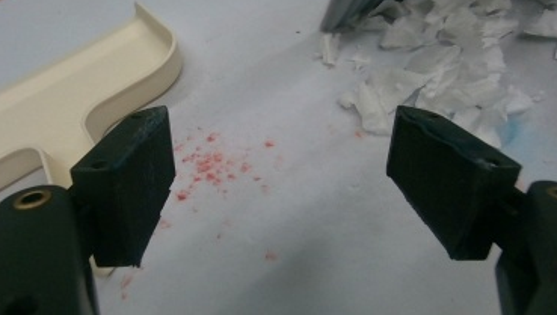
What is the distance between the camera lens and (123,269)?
0.141 meters

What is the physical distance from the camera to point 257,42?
0.731 feet

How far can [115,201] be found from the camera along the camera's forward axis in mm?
72

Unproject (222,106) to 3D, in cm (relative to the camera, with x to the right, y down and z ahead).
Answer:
(-3.3, -3.0, 19.1)

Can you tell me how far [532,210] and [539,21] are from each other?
18.7cm

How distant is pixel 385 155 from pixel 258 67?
0.098 m

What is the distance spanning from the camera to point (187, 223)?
0.150 metres

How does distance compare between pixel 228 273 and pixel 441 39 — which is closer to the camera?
pixel 228 273

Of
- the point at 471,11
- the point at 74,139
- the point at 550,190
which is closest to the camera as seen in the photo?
the point at 550,190

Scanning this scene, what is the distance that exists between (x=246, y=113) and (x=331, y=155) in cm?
5.5

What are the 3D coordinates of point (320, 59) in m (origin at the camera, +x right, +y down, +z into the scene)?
(0.026, -0.061, 0.205)

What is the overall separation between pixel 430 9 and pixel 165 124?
0.646 ft

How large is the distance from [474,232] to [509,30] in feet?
0.572

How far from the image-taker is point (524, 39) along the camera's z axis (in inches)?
7.63

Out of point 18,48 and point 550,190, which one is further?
point 18,48

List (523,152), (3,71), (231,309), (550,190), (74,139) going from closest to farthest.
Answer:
1. (550,190)
2. (231,309)
3. (523,152)
4. (74,139)
5. (3,71)

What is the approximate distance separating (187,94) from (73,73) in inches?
3.79

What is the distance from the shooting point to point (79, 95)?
21.0cm

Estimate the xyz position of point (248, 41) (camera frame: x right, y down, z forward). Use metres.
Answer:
(-0.021, -0.081, 0.225)

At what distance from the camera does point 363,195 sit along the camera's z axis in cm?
14.9

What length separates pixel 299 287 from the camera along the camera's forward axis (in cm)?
12.9

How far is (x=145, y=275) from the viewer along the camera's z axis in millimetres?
138

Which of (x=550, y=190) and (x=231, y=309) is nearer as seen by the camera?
(x=550, y=190)
